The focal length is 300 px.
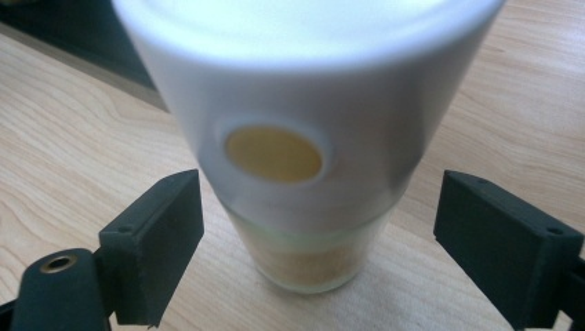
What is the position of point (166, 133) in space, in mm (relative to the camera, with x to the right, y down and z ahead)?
(-68, -17, 162)

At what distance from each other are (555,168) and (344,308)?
11.9 centimetres

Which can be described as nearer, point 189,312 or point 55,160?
point 189,312

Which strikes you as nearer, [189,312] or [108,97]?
[189,312]

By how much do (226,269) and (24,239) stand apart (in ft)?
0.304

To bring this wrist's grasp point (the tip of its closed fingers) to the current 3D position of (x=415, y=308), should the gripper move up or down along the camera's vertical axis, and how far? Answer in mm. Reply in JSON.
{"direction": "down", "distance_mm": 47}

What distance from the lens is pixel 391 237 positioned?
4.99 inches

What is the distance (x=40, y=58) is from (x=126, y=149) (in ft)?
0.382

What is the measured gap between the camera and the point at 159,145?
0.517 feet

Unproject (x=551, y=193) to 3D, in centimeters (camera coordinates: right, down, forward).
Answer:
(11.6, 1.3, 13.3)

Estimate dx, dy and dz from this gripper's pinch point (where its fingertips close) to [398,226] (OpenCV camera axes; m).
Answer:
(0.037, 0.020, 0.017)

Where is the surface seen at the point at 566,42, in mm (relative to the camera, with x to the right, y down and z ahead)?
(172, -77, 188)

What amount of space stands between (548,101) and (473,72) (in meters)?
0.040

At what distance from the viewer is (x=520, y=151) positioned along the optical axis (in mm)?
146

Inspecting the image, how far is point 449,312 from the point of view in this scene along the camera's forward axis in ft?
0.362

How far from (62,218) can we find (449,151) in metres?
0.187

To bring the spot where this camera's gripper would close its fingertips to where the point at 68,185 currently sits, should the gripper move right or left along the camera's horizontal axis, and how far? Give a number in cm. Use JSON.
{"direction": "left", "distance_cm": 11.9}

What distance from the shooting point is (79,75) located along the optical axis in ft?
0.632

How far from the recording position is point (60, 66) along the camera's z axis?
0.198m

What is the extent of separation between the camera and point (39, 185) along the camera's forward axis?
14.7 centimetres

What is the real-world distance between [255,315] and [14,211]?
12.5cm

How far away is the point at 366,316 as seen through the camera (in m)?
0.111

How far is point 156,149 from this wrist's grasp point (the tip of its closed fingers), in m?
0.092

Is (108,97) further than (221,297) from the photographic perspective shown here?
Yes

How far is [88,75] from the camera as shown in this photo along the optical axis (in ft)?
0.630
